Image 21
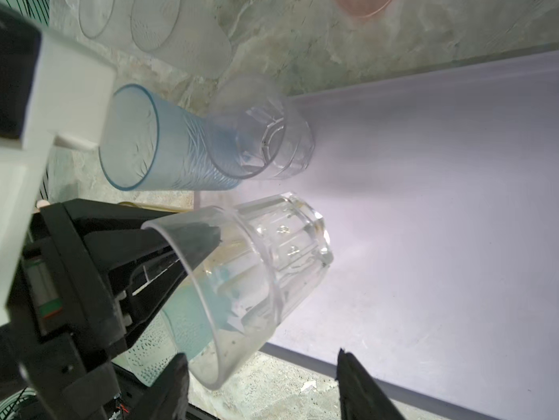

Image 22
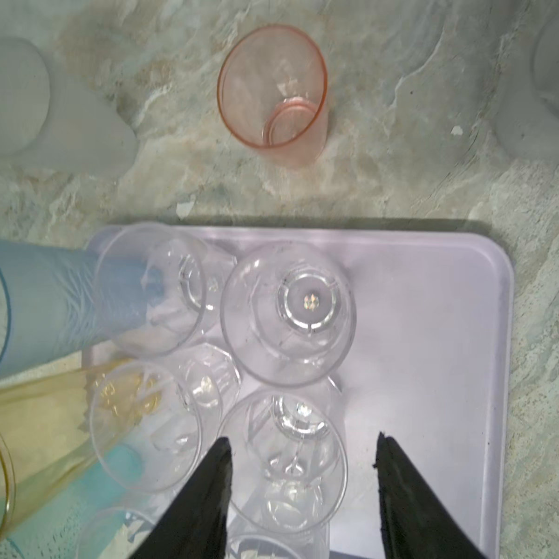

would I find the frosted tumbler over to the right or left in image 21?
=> left
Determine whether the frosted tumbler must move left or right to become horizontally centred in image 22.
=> right
